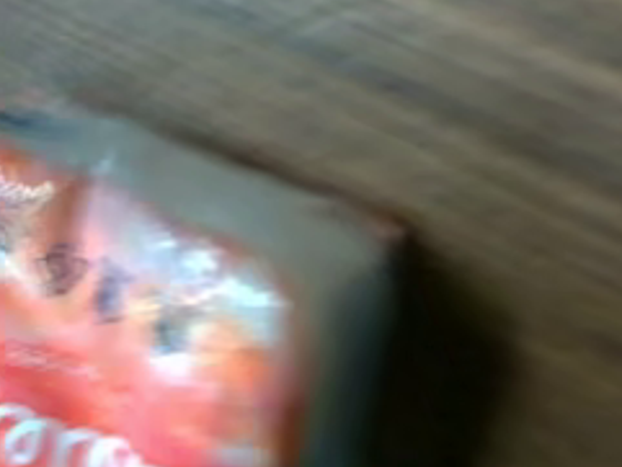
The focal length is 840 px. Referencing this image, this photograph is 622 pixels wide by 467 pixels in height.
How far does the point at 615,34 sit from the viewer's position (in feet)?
0.257

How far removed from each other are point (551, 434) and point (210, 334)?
3.8cm

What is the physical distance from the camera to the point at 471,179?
0.285 ft

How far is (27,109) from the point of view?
100mm

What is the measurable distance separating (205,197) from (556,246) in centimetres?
3.5

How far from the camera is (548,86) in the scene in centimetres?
8.2

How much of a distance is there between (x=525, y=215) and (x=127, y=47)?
0.051 meters

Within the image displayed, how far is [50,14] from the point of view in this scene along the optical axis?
4.16 inches

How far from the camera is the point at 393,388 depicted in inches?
3.77

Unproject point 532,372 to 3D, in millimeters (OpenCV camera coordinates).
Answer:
(23, 14, 88)

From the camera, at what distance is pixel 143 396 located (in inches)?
3.18

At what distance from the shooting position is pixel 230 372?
76 millimetres

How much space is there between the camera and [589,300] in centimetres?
8.4

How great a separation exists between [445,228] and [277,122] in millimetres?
22

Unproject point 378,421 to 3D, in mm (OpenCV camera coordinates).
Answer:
(8, 22, 97)

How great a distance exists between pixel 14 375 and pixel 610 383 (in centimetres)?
6.2

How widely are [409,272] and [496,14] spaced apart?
0.028m

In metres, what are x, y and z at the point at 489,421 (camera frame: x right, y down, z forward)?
(0.019, 0.020, 0.092)
